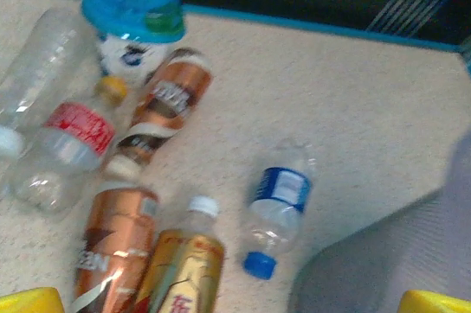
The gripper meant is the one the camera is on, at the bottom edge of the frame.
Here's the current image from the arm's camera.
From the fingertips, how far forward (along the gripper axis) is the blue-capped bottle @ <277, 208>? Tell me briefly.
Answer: Around 226 mm forward.
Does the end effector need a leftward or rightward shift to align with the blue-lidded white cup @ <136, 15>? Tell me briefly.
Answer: My answer: left.
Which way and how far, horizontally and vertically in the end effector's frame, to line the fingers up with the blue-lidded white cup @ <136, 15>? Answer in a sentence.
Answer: It's 90 mm left and 71 mm up in the gripper's frame.
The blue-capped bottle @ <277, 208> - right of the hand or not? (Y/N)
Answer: Y
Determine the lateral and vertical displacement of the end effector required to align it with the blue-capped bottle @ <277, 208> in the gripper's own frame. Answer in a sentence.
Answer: The alignment correction needed for the blue-capped bottle @ <277, 208> in the gripper's frame is 48 mm right and 104 mm down.
